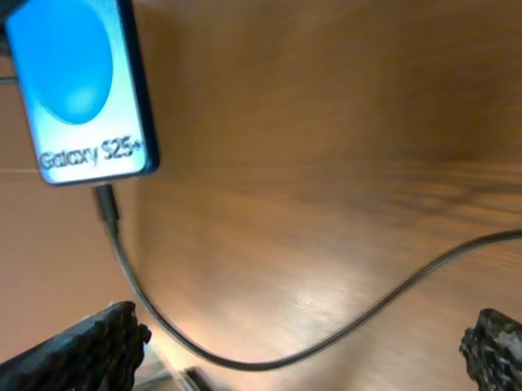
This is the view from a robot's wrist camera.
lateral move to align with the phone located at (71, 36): left: 10.7cm
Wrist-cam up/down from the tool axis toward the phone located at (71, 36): up
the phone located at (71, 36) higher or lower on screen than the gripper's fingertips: higher
